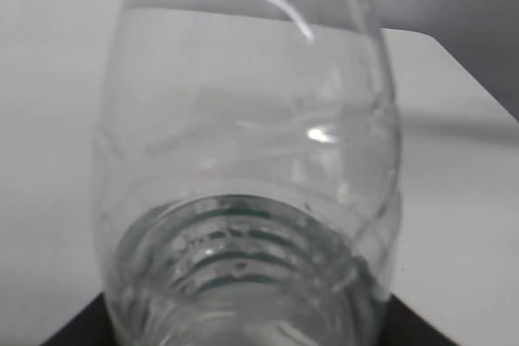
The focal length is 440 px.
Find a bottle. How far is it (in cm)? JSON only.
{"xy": [197, 116], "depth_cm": 35.6}
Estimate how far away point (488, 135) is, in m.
0.363
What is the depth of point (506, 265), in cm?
23.5
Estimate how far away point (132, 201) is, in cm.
26.1
